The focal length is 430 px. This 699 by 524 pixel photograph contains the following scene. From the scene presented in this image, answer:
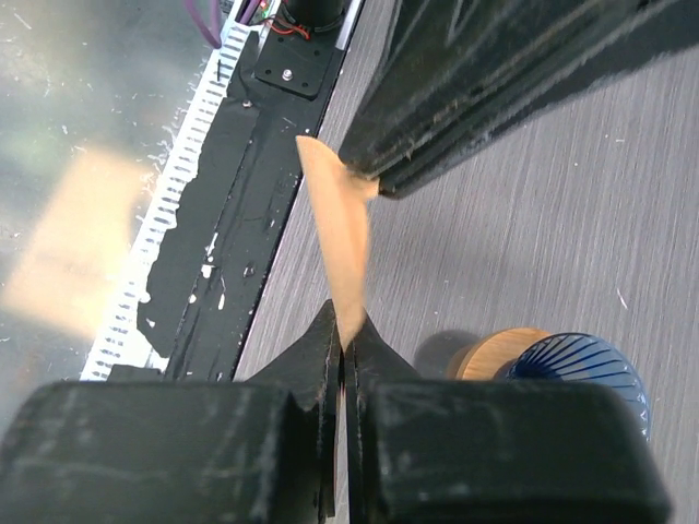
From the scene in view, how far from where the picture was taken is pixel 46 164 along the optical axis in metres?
0.406

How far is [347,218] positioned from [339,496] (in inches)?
14.32

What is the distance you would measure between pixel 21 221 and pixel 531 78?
46.5cm

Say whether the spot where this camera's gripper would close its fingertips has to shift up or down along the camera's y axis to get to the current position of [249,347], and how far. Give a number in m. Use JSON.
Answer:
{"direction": "down", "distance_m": 0.065}

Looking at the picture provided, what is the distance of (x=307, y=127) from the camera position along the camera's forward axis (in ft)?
1.469

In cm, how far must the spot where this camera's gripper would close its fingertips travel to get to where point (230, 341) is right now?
28.8

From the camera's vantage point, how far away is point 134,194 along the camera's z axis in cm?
41.4

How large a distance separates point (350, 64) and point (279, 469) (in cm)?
48.6

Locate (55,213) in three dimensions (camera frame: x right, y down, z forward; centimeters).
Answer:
(-28.1, -4.6, 40.2)

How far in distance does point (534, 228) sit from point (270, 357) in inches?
12.25

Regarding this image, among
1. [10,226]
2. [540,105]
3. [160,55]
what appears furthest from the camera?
[160,55]

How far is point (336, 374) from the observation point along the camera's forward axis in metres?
0.089

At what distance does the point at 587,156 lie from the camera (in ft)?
1.598

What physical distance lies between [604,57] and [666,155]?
0.536 meters

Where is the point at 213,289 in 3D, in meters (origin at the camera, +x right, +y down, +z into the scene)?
(-0.133, 0.027, 0.412)

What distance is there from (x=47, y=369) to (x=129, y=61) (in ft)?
1.013

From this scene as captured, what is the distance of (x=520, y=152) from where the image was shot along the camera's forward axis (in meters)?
0.477

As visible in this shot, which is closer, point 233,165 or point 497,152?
point 233,165

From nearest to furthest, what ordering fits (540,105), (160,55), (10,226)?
(540,105) → (10,226) → (160,55)

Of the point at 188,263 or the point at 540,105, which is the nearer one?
the point at 540,105

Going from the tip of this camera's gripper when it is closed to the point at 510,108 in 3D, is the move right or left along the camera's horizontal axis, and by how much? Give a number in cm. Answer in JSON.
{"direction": "right", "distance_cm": 3.7}

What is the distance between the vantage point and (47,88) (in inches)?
16.38

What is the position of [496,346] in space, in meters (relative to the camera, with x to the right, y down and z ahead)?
(0.100, 0.058, 0.293)

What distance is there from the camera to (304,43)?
454mm

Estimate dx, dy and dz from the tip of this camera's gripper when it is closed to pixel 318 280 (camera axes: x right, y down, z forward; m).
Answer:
(-0.030, 0.000, 0.278)

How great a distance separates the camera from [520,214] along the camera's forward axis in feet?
1.529
